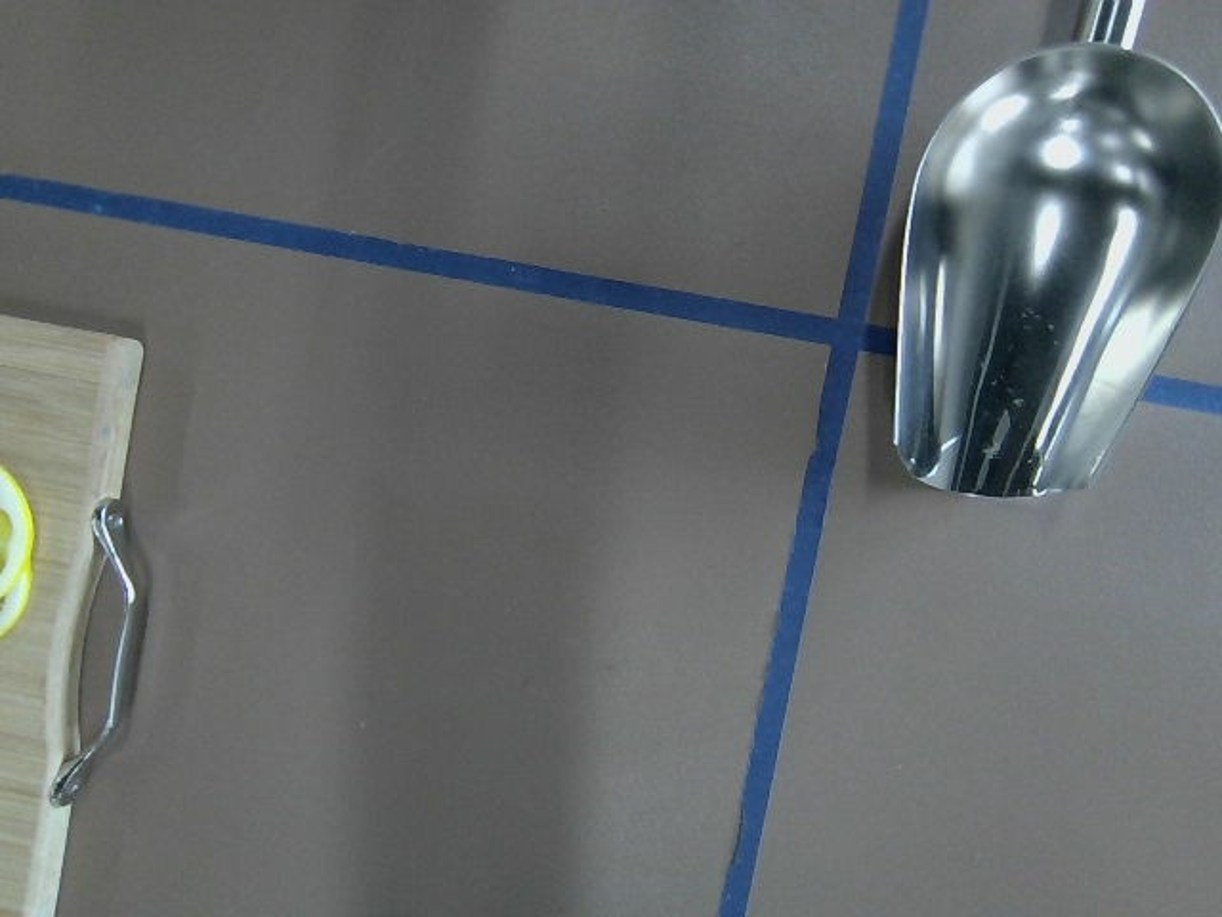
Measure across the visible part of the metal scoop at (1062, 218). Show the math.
Actual size: about 14.3 cm
Endpoints: (1044, 491), (1075, 43)
Size in the image = sqrt((1075 - 1044)^2 + (491 - 43)^2) = 449 px
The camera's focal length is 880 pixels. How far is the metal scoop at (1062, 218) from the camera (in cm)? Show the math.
Distance from the camera = focal length * actual size / size in the image = 880 * 14.3 / 449 = 28.0 cm
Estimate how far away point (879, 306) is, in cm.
32.0
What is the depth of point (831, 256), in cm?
32.0
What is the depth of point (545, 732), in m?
0.334
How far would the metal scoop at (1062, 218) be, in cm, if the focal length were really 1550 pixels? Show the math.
Distance from the camera = focal length * actual size / size in the image = 1550 * 14.3 / 449 = 49.4 cm
